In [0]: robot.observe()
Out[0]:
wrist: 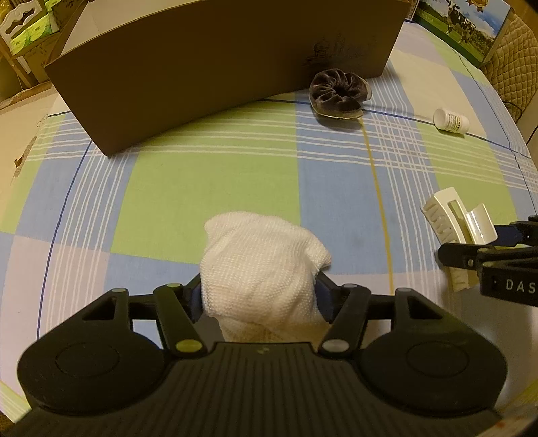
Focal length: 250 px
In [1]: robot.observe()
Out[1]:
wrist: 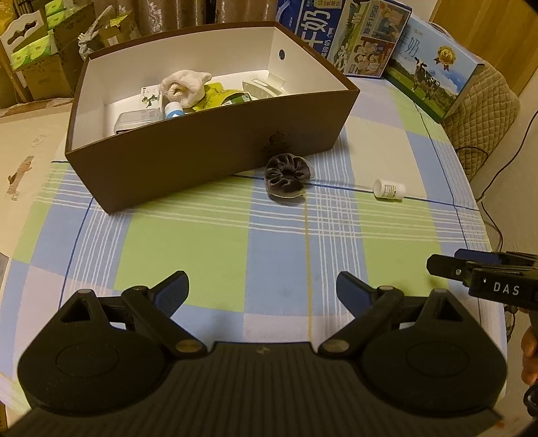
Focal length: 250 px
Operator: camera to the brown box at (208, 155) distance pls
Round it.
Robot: 0.25 metres
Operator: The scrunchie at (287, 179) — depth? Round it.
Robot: 0.29 metres
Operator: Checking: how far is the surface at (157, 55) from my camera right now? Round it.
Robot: 0.30 metres
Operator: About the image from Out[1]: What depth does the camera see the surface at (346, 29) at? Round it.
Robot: 0.36 metres
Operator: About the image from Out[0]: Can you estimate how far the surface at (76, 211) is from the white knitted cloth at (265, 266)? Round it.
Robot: 0.17 metres
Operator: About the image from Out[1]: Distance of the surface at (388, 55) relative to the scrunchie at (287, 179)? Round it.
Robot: 0.45 metres
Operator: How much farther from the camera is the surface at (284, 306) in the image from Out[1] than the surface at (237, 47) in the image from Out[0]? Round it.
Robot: 0.10 metres
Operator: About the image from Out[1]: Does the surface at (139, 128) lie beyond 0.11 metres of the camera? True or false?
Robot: true
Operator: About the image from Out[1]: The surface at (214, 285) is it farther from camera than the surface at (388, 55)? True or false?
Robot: false
